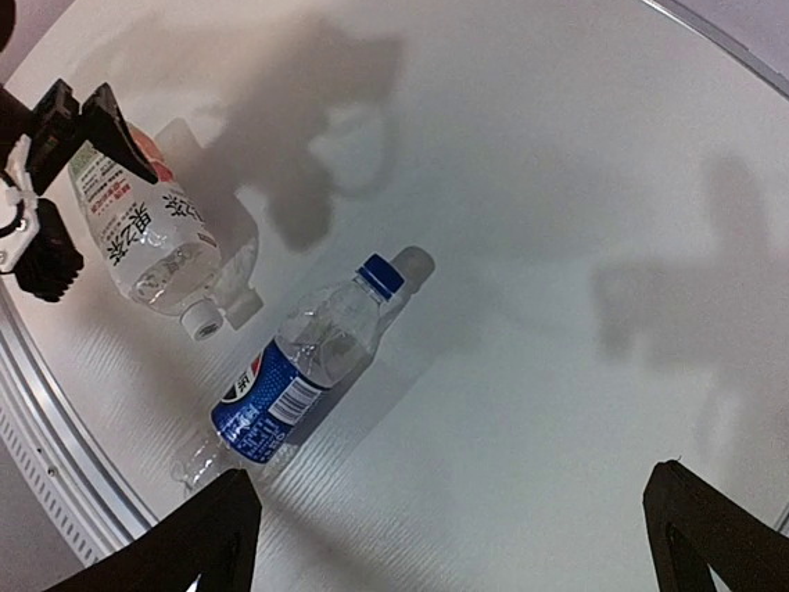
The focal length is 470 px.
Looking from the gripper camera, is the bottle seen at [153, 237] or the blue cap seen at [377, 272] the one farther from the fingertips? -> The bottle
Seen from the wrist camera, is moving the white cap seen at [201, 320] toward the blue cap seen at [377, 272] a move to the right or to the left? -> Right
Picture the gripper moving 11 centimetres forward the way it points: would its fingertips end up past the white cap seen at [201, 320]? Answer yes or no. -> No
